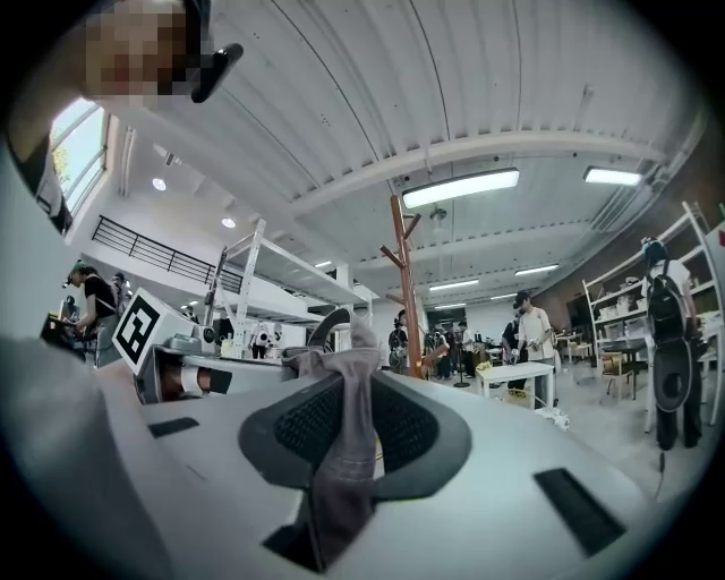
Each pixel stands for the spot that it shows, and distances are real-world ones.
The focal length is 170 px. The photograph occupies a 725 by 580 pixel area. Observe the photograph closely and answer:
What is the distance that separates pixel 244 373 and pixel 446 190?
1.907 meters

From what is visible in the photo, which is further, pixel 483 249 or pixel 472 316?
pixel 472 316

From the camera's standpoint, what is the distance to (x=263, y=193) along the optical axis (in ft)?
5.667

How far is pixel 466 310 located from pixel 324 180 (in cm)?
545.0

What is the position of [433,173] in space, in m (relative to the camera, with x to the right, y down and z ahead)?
(0.800, -1.283, 1.664)

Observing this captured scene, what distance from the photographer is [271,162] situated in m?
1.479

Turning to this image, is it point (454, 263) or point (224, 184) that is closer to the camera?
point (224, 184)

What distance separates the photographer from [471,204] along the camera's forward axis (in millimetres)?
2052

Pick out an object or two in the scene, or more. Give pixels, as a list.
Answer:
- white table (515, 373)

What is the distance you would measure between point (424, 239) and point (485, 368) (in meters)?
2.266

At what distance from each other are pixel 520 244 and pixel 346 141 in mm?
3676

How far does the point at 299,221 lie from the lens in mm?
2294

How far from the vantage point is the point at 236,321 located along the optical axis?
813 millimetres

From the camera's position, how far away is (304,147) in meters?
1.378

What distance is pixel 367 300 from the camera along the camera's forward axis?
258.6 cm

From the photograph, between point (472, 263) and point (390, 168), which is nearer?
point (390, 168)

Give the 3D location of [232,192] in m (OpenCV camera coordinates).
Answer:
(-1.490, -1.084, 1.533)

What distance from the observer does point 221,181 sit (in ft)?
4.549
